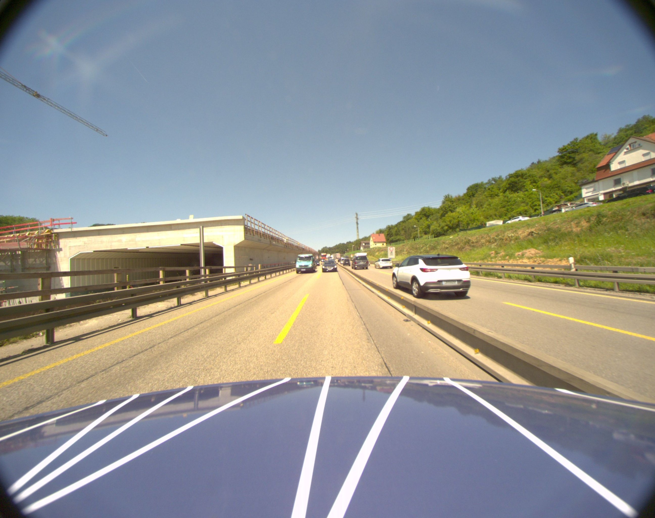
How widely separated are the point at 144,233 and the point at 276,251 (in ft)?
64.8

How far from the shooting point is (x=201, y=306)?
29.3 feet

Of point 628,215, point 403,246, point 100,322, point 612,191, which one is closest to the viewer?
point 100,322

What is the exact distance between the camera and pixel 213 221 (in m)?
23.4

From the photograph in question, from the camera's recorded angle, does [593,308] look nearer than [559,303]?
Yes

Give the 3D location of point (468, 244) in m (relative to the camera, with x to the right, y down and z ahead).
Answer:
(27.29, -3.41, 44.97)

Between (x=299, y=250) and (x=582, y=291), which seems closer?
(x=582, y=291)

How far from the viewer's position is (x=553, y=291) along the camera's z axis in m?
9.56

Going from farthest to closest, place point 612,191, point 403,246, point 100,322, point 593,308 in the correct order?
point 403,246
point 612,191
point 593,308
point 100,322

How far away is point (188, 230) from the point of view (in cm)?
2360

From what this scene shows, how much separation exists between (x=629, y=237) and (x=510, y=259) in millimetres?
11104

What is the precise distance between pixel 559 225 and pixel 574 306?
34.9m

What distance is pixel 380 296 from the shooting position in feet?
29.4

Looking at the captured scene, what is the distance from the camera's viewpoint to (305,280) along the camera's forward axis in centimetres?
1897

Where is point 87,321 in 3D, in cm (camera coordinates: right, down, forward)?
(-539, 133, 514)

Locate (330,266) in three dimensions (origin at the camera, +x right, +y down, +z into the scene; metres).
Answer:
(0.25, 0.66, 28.05)

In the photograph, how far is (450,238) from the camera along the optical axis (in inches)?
2110

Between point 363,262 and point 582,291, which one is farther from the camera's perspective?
point 363,262

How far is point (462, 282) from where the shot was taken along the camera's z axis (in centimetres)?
631

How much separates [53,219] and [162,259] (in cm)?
1363

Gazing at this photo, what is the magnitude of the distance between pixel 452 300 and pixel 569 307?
3737mm

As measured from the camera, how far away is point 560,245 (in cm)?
2656

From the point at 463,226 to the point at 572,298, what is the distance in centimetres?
7810
